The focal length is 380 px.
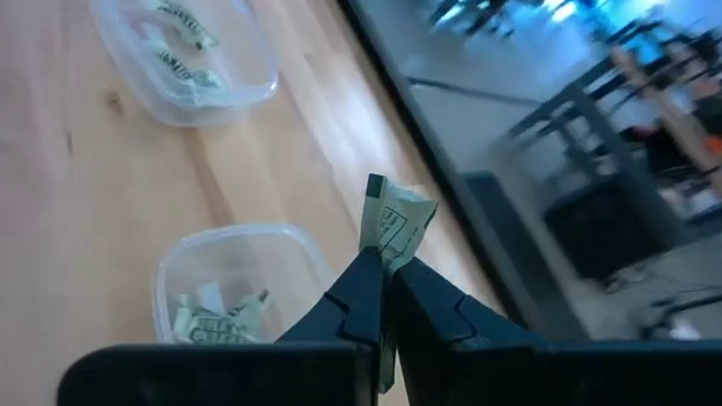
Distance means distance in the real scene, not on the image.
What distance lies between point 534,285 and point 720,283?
2.595 m

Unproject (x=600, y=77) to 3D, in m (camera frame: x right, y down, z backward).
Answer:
(1.653, -0.869, -2.642)

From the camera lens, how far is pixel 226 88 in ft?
0.966

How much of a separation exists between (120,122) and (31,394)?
0.152 m

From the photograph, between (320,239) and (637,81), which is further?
(637,81)

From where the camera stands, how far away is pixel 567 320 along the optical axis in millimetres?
2006

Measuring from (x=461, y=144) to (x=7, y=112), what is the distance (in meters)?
2.321

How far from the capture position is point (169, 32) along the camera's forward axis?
28.6cm

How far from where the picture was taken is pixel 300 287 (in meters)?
0.250

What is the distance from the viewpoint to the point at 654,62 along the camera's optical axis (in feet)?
8.520

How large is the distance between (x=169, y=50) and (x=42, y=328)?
7.89 inches

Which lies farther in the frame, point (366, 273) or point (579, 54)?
point (579, 54)

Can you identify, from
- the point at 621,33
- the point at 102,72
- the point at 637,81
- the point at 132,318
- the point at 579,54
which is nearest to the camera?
the point at 132,318

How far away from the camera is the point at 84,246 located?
7.48 inches

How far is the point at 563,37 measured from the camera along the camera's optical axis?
412.4cm

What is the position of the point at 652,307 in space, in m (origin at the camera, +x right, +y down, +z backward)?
(2.051, 0.738, -2.700)

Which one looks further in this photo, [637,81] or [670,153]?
[670,153]

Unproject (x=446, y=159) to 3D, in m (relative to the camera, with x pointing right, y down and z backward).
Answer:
(0.089, -0.046, -0.404)

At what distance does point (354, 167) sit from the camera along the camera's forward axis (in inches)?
13.46

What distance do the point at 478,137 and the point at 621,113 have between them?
1.398m

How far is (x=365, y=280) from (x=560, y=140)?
12.676 ft

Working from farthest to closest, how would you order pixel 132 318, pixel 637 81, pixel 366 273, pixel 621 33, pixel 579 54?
pixel 579 54 > pixel 621 33 > pixel 637 81 > pixel 132 318 > pixel 366 273

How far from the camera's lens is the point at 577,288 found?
7.354ft
